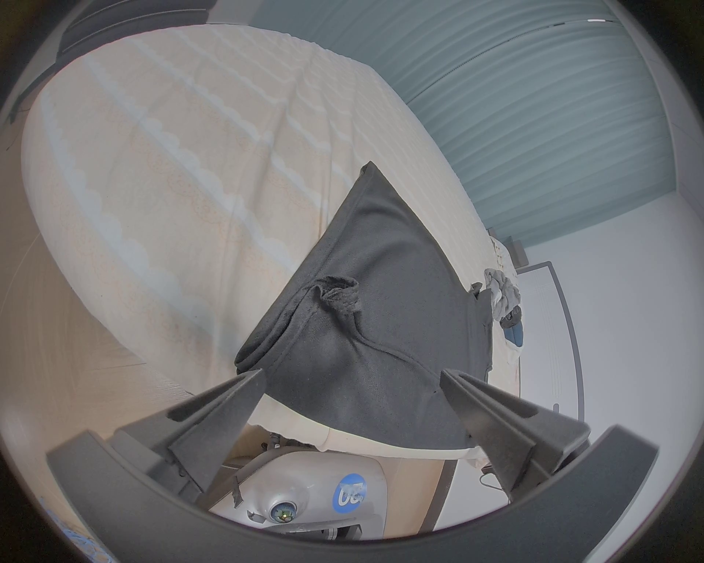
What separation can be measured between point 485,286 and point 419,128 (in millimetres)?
813

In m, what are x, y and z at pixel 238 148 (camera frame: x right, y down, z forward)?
(-0.102, -0.121, 0.136)

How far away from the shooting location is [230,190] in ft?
0.42

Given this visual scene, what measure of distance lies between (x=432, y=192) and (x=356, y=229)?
40.0cm

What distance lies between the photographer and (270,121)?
0.537 ft

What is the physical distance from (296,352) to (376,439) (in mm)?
130

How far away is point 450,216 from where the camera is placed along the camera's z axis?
1.743 ft

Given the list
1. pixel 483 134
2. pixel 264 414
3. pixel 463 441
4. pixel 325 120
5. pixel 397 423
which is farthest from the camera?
pixel 483 134

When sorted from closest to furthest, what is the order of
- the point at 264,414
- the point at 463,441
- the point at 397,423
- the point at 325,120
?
1. the point at 264,414
2. the point at 397,423
3. the point at 325,120
4. the point at 463,441

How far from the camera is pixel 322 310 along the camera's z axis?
0.15 metres

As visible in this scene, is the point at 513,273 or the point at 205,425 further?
the point at 513,273

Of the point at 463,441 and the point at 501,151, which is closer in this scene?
the point at 463,441

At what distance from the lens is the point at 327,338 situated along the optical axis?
0.15 m

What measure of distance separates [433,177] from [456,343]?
511 mm

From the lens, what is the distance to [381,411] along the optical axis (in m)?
0.16

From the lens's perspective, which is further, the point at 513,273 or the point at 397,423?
the point at 513,273

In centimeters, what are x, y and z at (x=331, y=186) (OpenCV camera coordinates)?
(-2.2, -11.1, 20.6)

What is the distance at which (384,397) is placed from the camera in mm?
169

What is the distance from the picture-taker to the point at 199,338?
96 millimetres

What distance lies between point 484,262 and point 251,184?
0.96 metres

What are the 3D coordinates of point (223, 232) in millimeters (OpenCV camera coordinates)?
(-91, -35, 118)

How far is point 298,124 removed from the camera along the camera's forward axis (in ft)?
0.64

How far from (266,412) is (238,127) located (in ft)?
0.84
